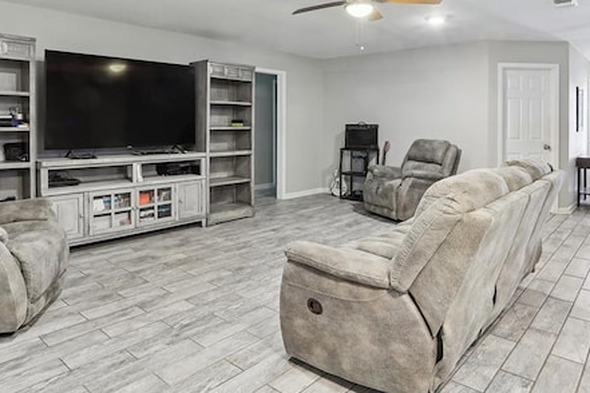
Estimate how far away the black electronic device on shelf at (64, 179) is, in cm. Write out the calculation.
Edge pixels: (47, 181), (80, 181)
Actual size ≈ 32.6 cm
Size in pixels = 80 - 47 = 33 px
Focal length ≈ 420 px
Depth = focal length × actual size / size in pixels = 420 × 32.6 / 33 = 414.9 cm
